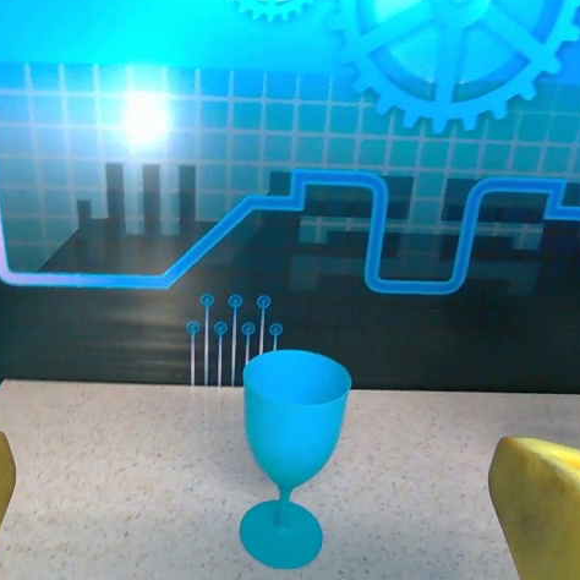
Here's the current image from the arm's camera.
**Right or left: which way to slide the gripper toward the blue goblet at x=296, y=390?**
right

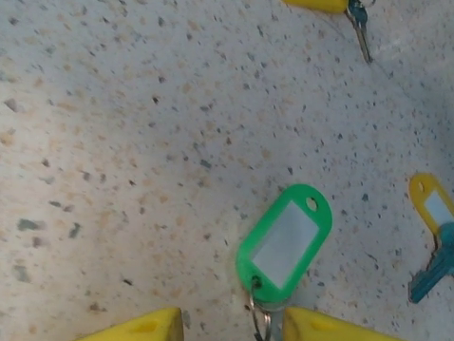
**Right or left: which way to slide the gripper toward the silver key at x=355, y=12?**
right

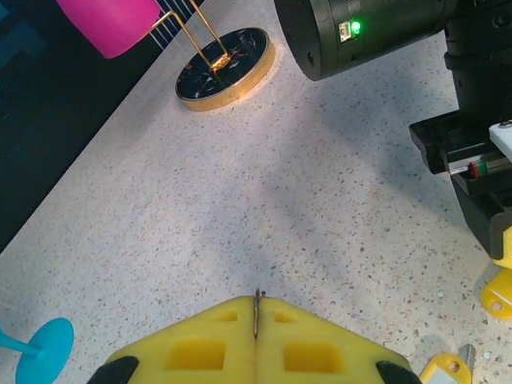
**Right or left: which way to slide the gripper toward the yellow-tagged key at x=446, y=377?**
right

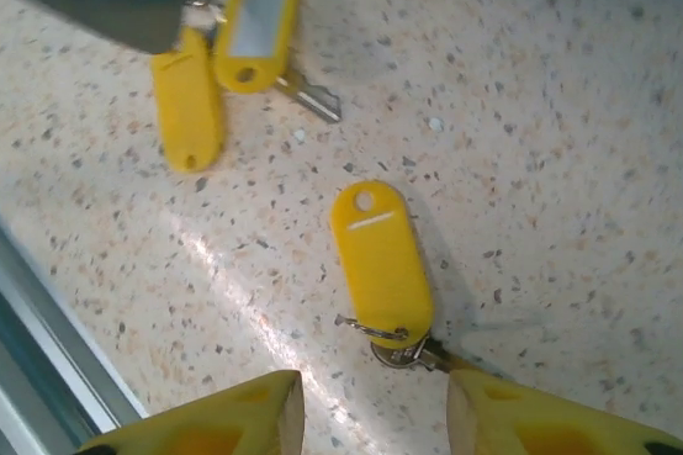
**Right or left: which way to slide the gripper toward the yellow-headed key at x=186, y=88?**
left

